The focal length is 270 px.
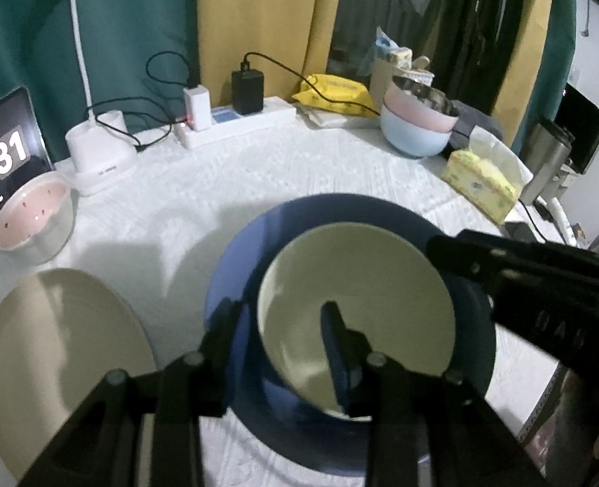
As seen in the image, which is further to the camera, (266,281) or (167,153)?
(167,153)

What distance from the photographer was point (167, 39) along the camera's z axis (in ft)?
0.90

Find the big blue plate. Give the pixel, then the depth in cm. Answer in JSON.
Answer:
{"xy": [474, 336], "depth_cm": 12.9}

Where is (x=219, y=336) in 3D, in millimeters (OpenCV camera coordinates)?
(-29, 35, 91)

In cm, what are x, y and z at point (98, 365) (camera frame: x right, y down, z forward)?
(-15.1, 9.3, 14.1)

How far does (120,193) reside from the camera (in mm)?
269

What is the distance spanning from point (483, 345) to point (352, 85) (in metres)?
0.44

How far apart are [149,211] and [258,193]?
0.409 ft

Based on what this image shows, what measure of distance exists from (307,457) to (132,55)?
46.3cm

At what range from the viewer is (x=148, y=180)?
28.8 centimetres

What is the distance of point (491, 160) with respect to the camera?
0.30 metres

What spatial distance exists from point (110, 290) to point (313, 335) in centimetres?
14.2

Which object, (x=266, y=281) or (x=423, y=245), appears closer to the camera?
(x=266, y=281)

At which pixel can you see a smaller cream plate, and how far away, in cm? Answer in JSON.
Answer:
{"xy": [353, 302], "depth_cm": 17.1}

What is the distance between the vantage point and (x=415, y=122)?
31.4cm

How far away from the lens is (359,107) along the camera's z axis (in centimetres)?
39.5

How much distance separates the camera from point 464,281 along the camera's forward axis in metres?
0.15

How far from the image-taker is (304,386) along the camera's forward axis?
0.13 meters
